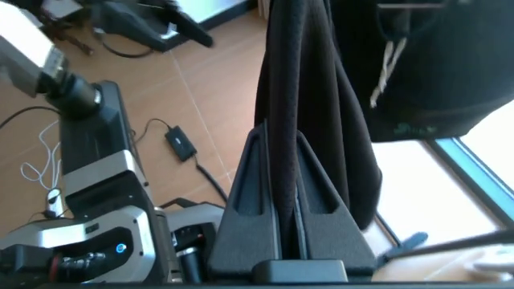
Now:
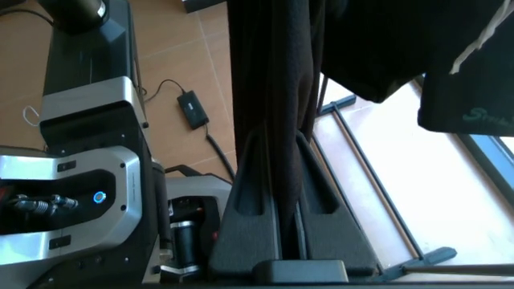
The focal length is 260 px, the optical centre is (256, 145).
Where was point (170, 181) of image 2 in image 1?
[170, 215]
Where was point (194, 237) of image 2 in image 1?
[199, 261]
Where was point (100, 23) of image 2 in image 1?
[98, 109]
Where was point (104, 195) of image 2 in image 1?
[124, 246]
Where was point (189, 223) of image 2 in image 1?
[193, 249]
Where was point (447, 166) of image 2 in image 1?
[411, 160]
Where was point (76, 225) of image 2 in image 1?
[107, 272]
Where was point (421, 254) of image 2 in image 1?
[398, 241]
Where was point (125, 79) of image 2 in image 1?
[125, 151]
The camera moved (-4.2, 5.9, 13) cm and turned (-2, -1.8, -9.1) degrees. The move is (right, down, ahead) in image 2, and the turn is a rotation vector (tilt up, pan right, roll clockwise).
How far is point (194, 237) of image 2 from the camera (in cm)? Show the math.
Match in image 1: (199, 261)
Lens distortion: small
Corrected for the turn = (199, 261) rotated by (2, 1.8, 9.1) degrees = (192, 240)
Parallax in y = 240 − 237 = 3 px, too small to triangulate
Depth by eye ≈ 91.4 cm
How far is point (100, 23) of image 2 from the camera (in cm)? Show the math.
Match in image 1: (98, 109)
Lens distortion: small
Corrected for the turn = (98, 109) rotated by (2, 1.8, 9.1) degrees = (116, 77)
Parallax in y = 77 − 23 = 54 px
Pixels from centre = 77 − 145 = -68 px
Depth = (focal length × move down − pixels from centre × move ahead) / parallax = (260 × 5.9 − (-68) × 13) / 54 = (1534 − (-884)) / 54 = 2418 / 54 = 44.8 cm
